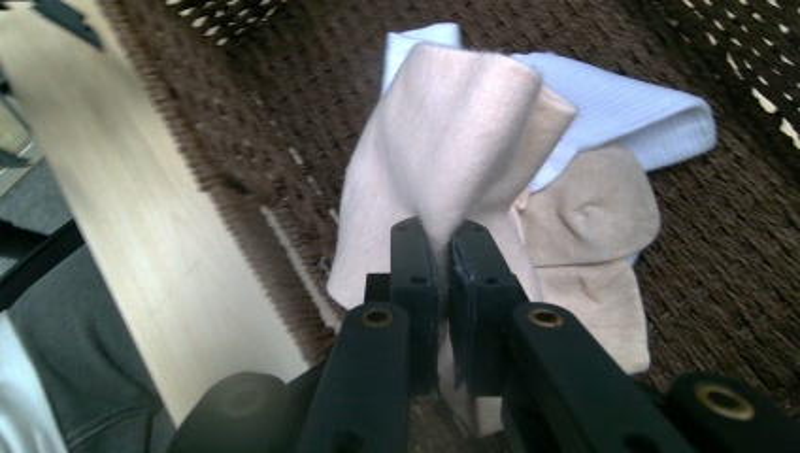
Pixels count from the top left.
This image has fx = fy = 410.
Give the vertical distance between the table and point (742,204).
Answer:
0.0 centimetres
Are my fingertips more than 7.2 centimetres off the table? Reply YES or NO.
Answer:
YES
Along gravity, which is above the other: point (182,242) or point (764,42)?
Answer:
point (764,42)
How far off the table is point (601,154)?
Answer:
2.4 centimetres
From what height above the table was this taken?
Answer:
25.5 centimetres
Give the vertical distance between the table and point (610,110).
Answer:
2.5 centimetres
